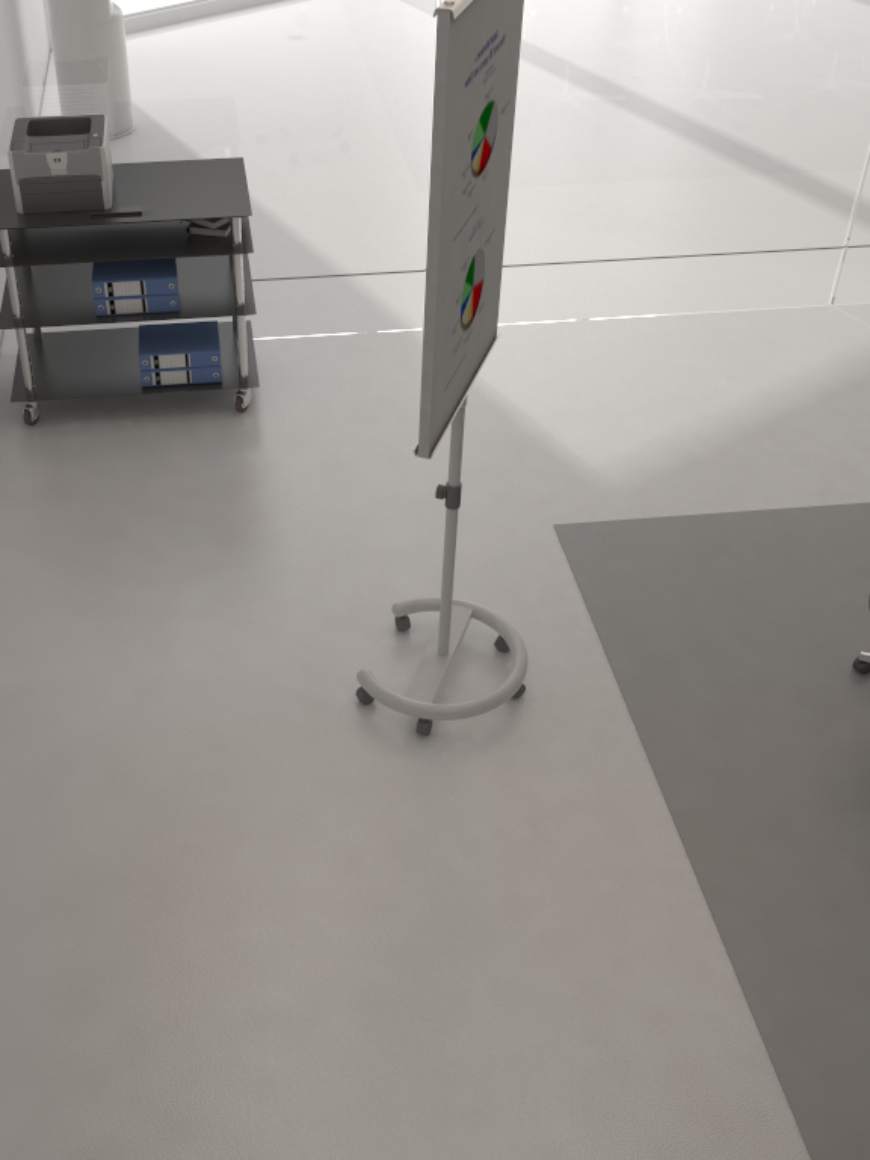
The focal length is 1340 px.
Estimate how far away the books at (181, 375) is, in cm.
543.2
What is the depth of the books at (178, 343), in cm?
538.8
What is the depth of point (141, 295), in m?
5.196
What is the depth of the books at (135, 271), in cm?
519.0
